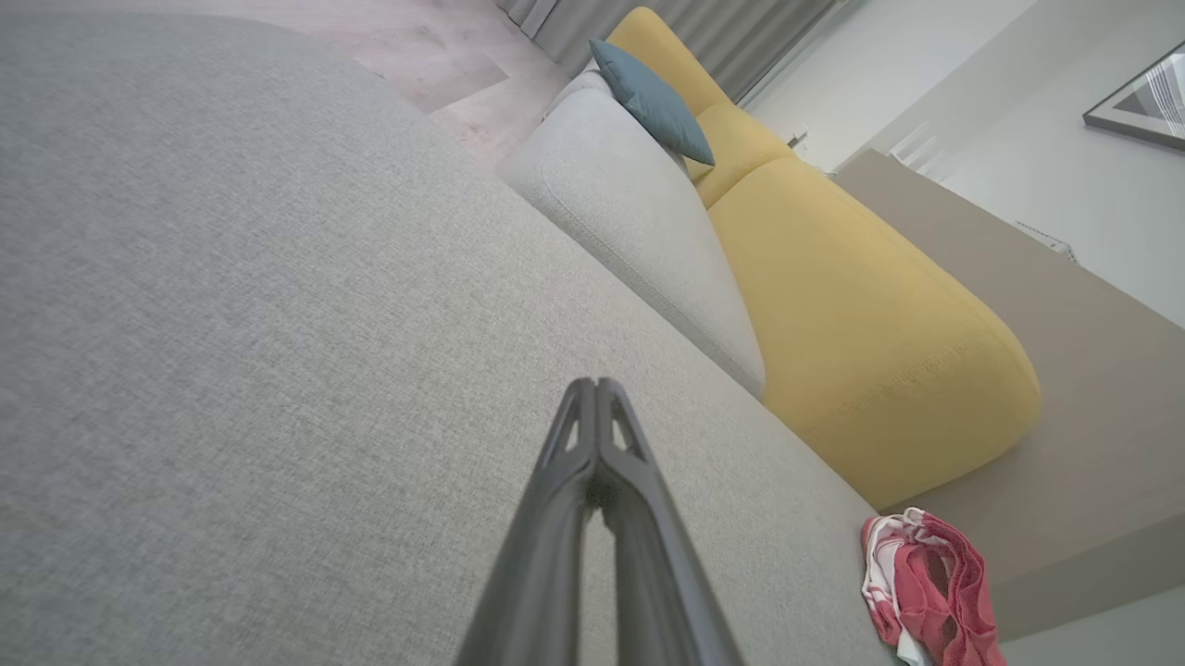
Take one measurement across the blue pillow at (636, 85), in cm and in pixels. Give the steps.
Real size ≈ 65.5 cm
Edges: (592, 39), (713, 165)
Size in the image = sqrt((713 - 592)^2 + (165 - 39)^2) = 175 px
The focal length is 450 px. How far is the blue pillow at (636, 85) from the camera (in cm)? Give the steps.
Depth = focal length * real size / size in the image = 450 * 65.5 / 175 = 168.4 cm
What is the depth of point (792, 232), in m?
1.133
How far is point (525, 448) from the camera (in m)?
0.225
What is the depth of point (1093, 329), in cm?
77.9
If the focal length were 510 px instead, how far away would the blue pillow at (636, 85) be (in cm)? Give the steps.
Depth = focal length * real size / size in the image = 510 * 65.5 / 175 = 190.9 cm
